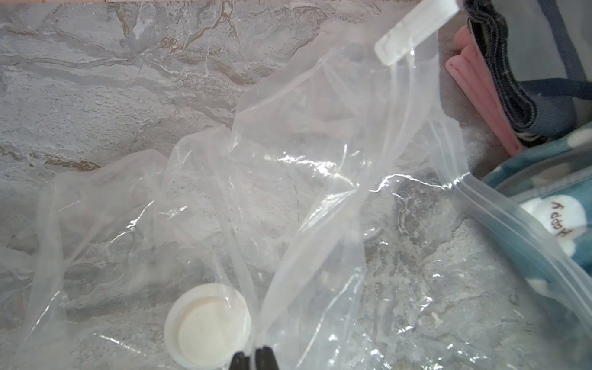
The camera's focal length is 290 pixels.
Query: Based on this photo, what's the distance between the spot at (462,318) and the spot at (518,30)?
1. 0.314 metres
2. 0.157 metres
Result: 1.
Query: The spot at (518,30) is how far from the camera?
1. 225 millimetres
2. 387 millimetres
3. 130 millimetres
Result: 2.
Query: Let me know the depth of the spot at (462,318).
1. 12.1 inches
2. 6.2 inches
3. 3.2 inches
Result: 1.
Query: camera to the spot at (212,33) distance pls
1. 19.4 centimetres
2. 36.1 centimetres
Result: 2.
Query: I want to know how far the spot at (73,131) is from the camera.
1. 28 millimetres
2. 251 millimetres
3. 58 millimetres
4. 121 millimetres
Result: 2.
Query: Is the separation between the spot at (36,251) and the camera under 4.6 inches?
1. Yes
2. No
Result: 2.
